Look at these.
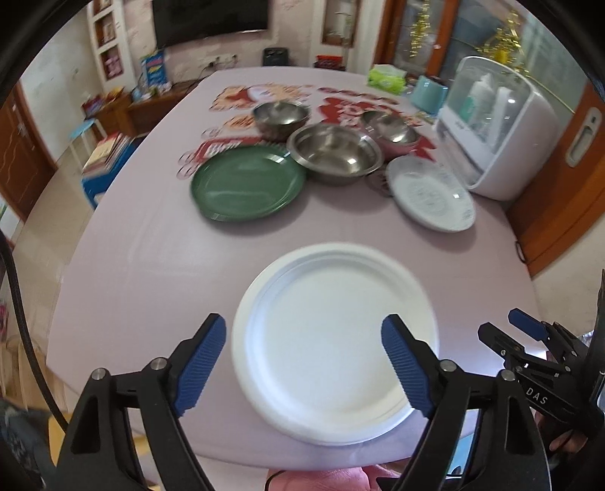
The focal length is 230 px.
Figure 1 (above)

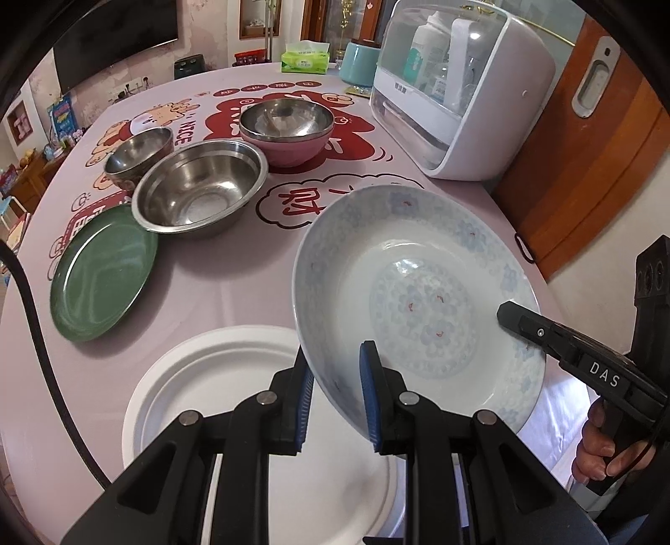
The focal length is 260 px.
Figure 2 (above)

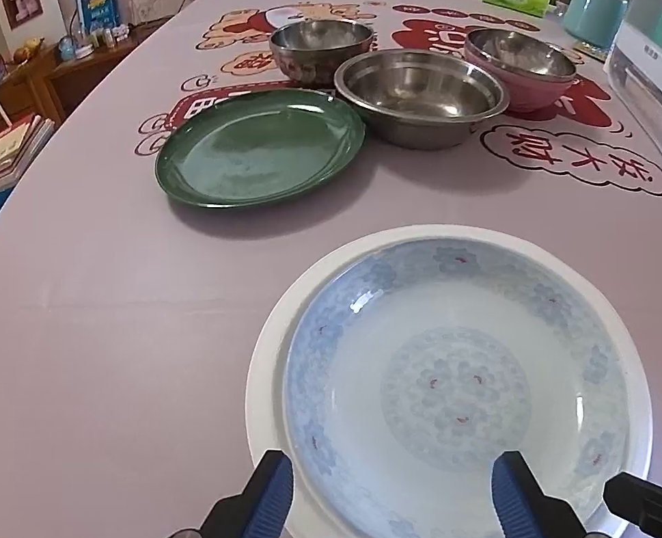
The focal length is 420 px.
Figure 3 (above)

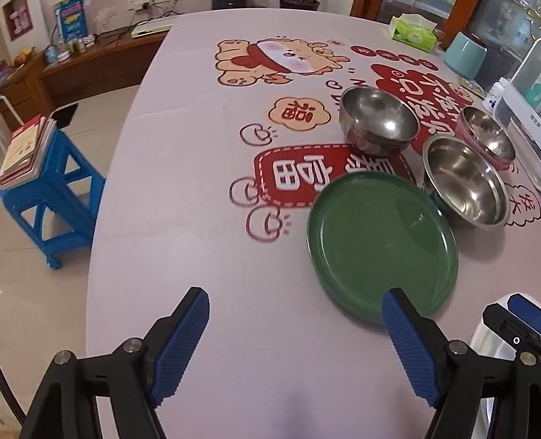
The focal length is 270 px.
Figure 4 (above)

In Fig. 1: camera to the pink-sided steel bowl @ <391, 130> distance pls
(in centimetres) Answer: ~40.3 cm
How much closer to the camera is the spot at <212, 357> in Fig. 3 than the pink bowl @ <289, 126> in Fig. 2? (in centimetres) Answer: 6.0 cm
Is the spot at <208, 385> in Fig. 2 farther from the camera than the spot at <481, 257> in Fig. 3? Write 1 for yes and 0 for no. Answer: 0
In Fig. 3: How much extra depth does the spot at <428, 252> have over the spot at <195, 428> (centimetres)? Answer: ~3.3 cm
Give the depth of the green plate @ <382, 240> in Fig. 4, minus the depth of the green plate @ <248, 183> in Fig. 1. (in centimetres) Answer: -7.8 cm
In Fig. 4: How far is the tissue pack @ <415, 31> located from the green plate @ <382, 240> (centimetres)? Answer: ~71.5 cm
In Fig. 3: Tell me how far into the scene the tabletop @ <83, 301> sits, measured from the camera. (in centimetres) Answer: ~27.5 cm
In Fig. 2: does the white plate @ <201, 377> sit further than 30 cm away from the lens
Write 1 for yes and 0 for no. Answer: 0
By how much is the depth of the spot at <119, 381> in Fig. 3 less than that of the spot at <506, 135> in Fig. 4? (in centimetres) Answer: 8.6 cm
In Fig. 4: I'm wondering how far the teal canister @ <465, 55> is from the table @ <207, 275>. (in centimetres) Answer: ~83.2 cm
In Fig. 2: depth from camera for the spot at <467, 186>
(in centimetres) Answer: ~35.5 cm
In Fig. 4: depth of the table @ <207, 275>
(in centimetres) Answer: ~24.8 cm
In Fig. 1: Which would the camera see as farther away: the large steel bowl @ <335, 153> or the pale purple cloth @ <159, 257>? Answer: The large steel bowl
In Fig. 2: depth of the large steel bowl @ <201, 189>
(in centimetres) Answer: ~26.9 cm
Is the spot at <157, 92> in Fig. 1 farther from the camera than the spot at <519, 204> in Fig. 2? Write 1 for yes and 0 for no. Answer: 1
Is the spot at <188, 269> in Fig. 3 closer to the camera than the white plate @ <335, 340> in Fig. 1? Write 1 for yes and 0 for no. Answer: 0
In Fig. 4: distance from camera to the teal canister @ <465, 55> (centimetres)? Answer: ~50.0 cm
